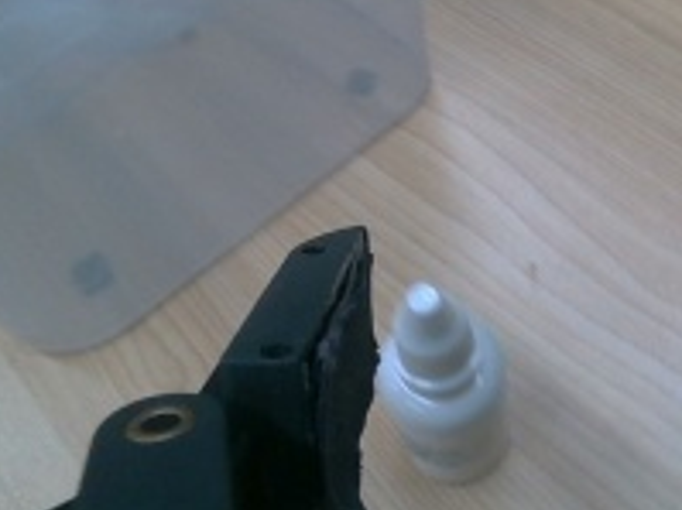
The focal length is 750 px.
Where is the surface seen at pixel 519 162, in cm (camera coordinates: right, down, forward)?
(6.4, -3.3, 26.0)

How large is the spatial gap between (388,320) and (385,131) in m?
0.08

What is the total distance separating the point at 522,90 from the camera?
0.28 metres

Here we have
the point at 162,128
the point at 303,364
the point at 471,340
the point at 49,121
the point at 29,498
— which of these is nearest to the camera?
the point at 303,364

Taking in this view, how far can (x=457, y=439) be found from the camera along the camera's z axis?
175 millimetres

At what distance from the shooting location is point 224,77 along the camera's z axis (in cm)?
21.3

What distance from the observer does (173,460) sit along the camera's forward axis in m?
0.07

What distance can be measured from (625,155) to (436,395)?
137mm

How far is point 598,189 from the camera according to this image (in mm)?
247

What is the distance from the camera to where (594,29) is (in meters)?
0.29

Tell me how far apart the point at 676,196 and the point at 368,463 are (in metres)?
0.14

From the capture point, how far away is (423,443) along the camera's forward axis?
17.8 cm

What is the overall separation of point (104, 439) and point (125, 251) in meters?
0.17

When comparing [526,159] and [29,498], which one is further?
[526,159]

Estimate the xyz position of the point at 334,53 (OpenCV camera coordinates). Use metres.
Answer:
(-0.001, -0.063, 0.234)

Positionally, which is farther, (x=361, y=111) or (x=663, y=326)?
(x=361, y=111)

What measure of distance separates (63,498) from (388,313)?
0.11 meters

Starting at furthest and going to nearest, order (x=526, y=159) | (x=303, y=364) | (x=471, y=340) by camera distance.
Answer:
1. (x=526, y=159)
2. (x=471, y=340)
3. (x=303, y=364)

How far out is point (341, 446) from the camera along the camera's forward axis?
3.20 inches

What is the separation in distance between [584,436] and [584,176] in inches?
3.68

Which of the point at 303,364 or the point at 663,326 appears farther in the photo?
the point at 663,326

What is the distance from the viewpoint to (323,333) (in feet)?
0.27

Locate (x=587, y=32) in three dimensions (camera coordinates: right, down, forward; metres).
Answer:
(0.099, -0.090, 0.286)
